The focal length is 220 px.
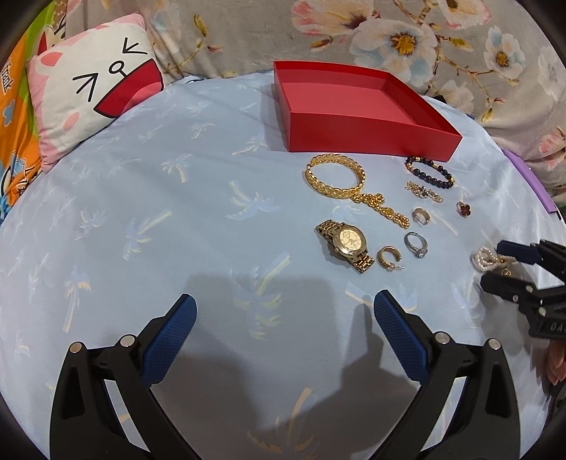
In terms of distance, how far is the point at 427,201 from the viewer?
18.4 centimetres

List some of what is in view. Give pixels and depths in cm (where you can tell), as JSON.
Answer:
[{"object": "gold charm", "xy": [485, 260]}, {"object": "cat-face pillow", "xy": [95, 92]}, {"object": "silver ring", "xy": [417, 244]}, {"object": "open red box", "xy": [357, 138], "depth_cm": 21.1}, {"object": "gold hoop earring", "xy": [388, 257]}, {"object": "floral blanket", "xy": [424, 42]}]

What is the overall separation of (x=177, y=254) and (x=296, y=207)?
96mm

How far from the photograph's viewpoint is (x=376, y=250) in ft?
0.480

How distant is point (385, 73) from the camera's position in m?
0.326

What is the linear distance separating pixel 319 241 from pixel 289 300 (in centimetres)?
4.8

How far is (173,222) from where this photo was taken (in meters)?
0.155

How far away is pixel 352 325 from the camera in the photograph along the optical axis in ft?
0.369

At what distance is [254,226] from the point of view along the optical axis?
0.156 m

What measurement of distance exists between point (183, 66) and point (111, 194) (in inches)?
18.48

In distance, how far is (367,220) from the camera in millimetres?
164

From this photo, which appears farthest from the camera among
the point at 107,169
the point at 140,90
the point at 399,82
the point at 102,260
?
the point at 140,90

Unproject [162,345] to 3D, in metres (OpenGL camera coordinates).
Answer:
(-0.048, -0.047, -0.069)

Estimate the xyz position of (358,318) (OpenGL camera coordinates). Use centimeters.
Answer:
(4.4, -5.2, -11.5)

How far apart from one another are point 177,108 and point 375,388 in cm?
44.8

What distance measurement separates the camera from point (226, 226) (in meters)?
0.155

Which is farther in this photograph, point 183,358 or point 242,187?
point 242,187

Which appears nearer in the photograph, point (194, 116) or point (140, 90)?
point (194, 116)
